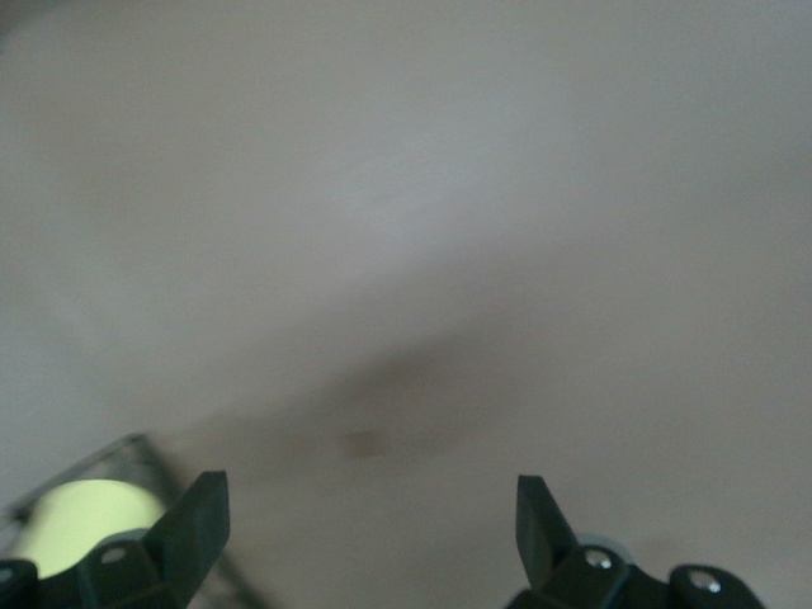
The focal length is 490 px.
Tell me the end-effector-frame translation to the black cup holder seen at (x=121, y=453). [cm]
left 24.2 cm, down 10.1 cm and forward 25.9 cm
